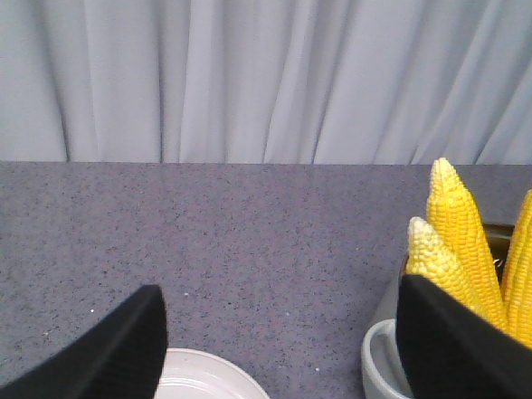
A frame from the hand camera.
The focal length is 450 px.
**Question:** What's the approach distance from the fingertips to the white plate?
**Answer:** Around 0.206 metres

**Question:** how far sideways is the white plate from the tool tip
**Answer:** 0.062 metres left

**Question:** Homework: in the wrist camera image, how far above or below the gripper axis is the white plate?
**Answer:** 0.235 metres down

